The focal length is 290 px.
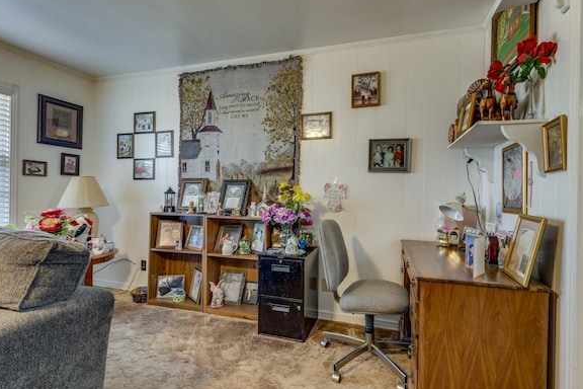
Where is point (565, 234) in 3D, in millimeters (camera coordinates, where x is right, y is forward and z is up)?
(1160, 1202, -168)

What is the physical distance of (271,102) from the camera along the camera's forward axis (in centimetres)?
283

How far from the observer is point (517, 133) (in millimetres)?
1381

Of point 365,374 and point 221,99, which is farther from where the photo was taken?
point 221,99

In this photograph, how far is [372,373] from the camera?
189 centimetres

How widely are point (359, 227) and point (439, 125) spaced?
1107 millimetres

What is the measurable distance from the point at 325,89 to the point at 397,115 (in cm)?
71

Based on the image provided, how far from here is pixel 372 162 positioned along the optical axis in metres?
2.55

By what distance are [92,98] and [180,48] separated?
163cm

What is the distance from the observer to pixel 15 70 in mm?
2779

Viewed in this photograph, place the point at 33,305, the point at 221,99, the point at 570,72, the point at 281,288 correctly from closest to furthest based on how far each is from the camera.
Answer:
the point at 33,305
the point at 570,72
the point at 281,288
the point at 221,99

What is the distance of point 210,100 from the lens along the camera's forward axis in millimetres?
3047

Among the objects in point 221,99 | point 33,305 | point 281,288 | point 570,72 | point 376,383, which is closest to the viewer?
point 33,305

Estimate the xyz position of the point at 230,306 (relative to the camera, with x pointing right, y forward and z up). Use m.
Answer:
(-0.60, 2.82, -1.09)

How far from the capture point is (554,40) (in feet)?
4.31

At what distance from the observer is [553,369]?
126 cm

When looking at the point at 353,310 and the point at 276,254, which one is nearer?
the point at 353,310

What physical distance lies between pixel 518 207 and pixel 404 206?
35.2 inches

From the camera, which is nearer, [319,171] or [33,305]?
[33,305]

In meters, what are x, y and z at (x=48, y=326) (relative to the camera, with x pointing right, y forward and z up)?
(-0.83, 0.99, -0.45)

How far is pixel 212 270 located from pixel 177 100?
1.90 meters

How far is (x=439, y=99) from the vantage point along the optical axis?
93.8 inches

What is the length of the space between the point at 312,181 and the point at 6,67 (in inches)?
122
